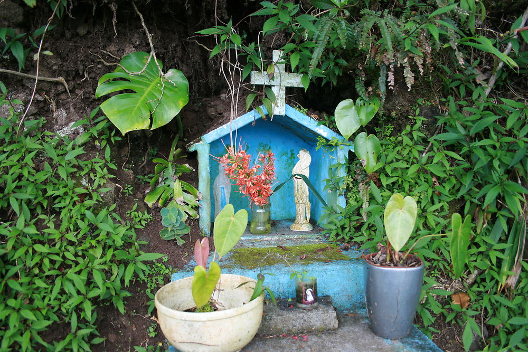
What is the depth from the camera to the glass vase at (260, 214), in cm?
299.6
